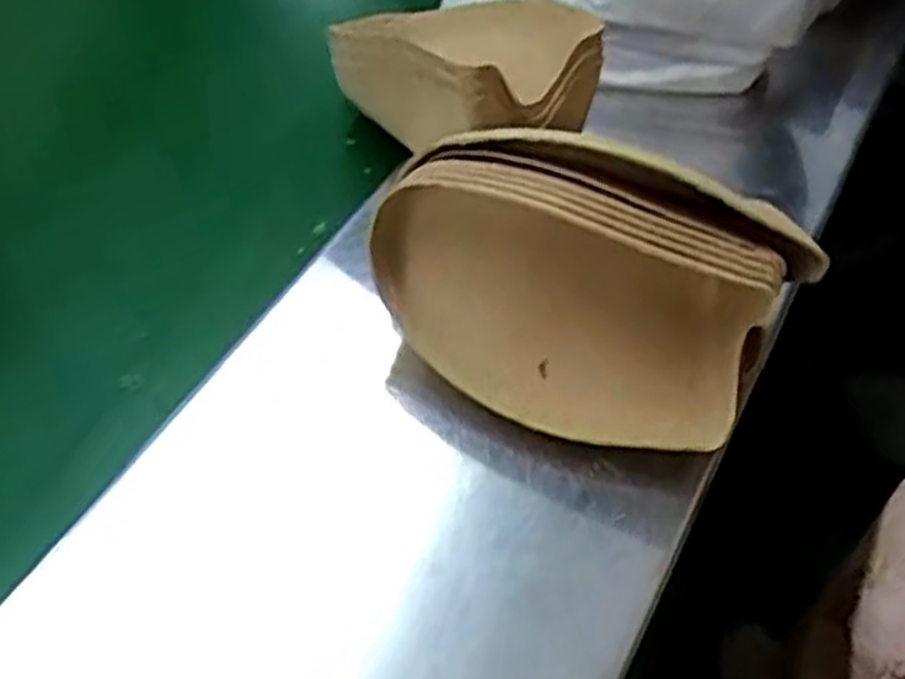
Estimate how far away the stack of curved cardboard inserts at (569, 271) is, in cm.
43.6
